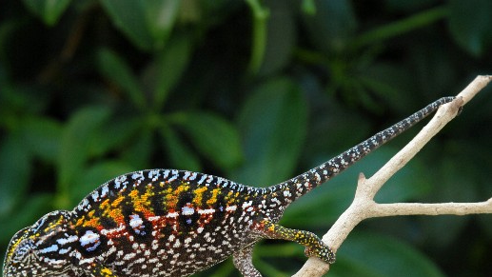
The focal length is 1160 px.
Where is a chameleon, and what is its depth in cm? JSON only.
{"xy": [167, 230], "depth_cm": 43.7}
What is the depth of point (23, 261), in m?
0.439
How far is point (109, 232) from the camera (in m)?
0.446
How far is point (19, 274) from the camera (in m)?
0.443
